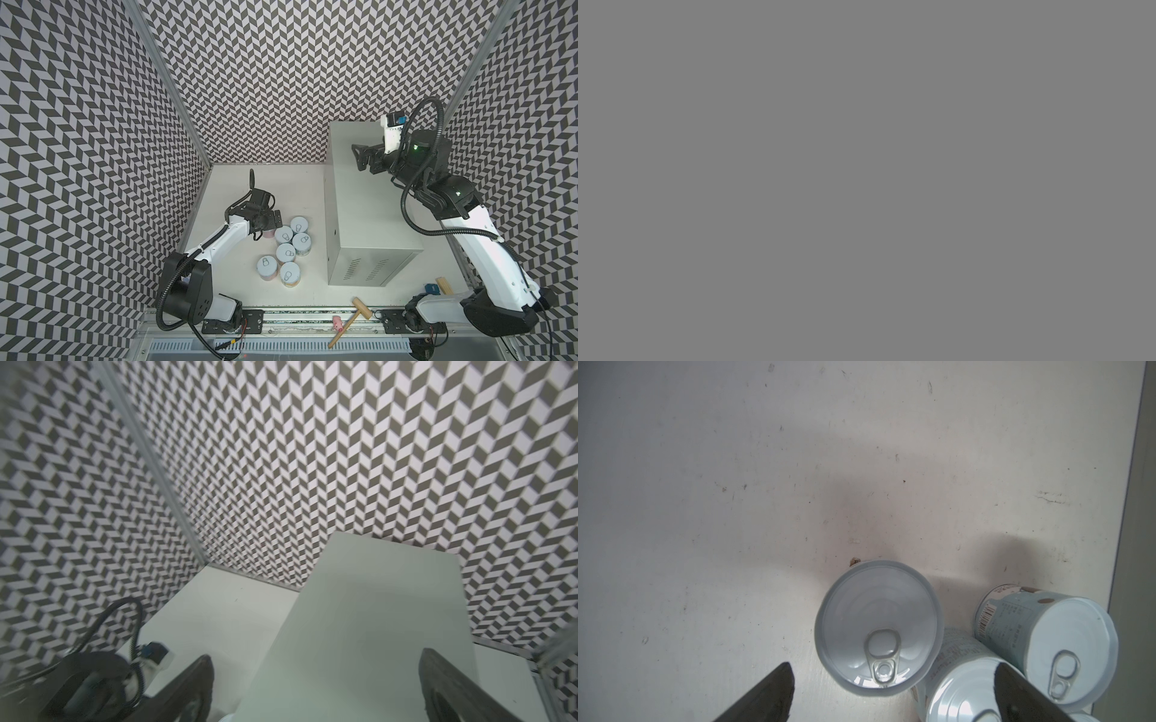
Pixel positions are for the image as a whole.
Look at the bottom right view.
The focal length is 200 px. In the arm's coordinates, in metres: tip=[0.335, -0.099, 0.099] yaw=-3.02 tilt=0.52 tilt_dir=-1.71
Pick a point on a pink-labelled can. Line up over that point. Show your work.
Pink-labelled can: at (878, 627)
Spot straight below the gripper: (881, 653)
Error right in the image ~ -0.001 m
Error up in the image ~ 0.014 m
Image right, in the arm's axes = (cos(yaw), sin(yaw)) = (cos(-3.02), sin(-3.02)) = (-0.993, -0.121)
Image up, in the arm's axes = (-sin(yaw), cos(yaw)) = (0.121, -0.993)
Move = error right * image right + error up * image up = -0.001 * (-0.993, -0.121) + 0.014 * (0.121, -0.993) = (0.003, -0.014) m
New position = tip + move = (0.335, -0.099) + (0.003, -0.014) = (0.338, -0.113) m
Distance to move = sqrt(0.003**2 + (-0.014)**2) = 0.014 m
Lined up before moving (within 0.02 m)? 0.014 < 0.02, so yes
